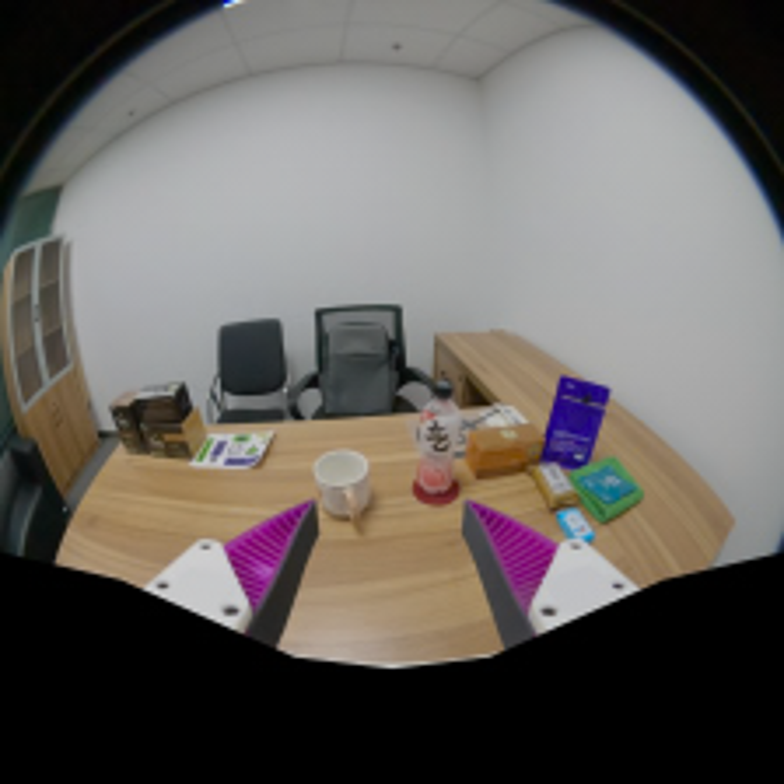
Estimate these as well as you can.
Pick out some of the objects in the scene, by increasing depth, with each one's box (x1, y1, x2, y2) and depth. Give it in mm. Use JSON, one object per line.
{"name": "small blue packet", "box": [556, 508, 595, 542], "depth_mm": 414}
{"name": "green packet", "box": [570, 458, 644, 522], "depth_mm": 455}
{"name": "plastic drink bottle", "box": [416, 382, 462, 494], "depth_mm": 462}
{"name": "small blue packet", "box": [578, 466, 637, 504], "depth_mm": 476}
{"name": "yellow snack package", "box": [528, 462, 581, 511], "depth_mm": 519}
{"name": "black brown box", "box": [133, 382, 192, 424], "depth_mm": 529}
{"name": "white mug", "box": [315, 452, 371, 522], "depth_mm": 533}
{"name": "red round coaster", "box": [413, 480, 458, 504], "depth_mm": 534}
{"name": "purple pouch", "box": [542, 374, 609, 469], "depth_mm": 557}
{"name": "black brown box", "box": [140, 410, 206, 458], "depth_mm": 568}
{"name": "white green booklet", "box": [189, 430, 273, 469], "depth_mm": 648}
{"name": "wooden cabinet", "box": [434, 336, 497, 406], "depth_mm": 1178}
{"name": "black office chair", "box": [287, 304, 434, 420], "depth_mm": 1315}
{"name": "black office chair", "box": [206, 318, 287, 424], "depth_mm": 1459}

